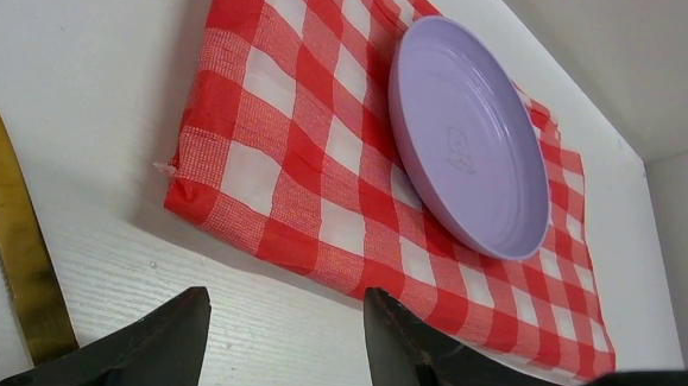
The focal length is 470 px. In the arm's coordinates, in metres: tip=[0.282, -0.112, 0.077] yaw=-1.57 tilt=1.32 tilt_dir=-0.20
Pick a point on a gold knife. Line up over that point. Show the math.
Gold knife: at (39, 307)
Where the gripper would land: (193, 332)
Gap right in the image ≈ -0.062 m
Gap up in the image ≈ 0.002 m
Image right, in the arm's axes = (cos(yaw), sin(yaw)) = (cos(-1.57), sin(-1.57)) = (0.001, -1.000)
Image up, in the arm's axes = (-sin(yaw), cos(yaw)) = (1.000, 0.001)
Move = gap right × image right + gap up × image up = -0.062 × (0.001, -1.000) + 0.002 × (1.000, 0.001) = (0.002, 0.062) m
Target = tip + move = (0.282, -0.112) + (0.002, 0.062) = (0.284, -0.050) m
Length of the move = √(0.002² + 0.062²) = 0.062 m
Lined up before moving (within 0.02 m)? 0.062 ≥ 0.02, so no
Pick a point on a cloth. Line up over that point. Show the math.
Cloth: at (288, 164)
Where the gripper would land: (193, 332)
Gap right in the image ≈ 0.030 m
Gap up in the image ≈ 0.083 m
Image right, in the arm's axes = (cos(yaw), sin(yaw)) = (cos(-1.57), sin(-1.57)) = (0.001, -1.000)
Image up, in the arm's axes = (-sin(yaw), cos(yaw)) = (1.000, 0.001)
Move = gap right × image right + gap up × image up = 0.030 × (0.001, -1.000) + 0.083 × (1.000, 0.001) = (0.083, -0.030) m
Target = tip + move = (0.282, -0.112) + (0.083, -0.030) = (0.365, -0.142) m
Length of the move = √(0.083² + (-0.030)²) = 0.088 m
Lined up before moving (within 0.02 m)? 0.088 ≥ 0.02, so no
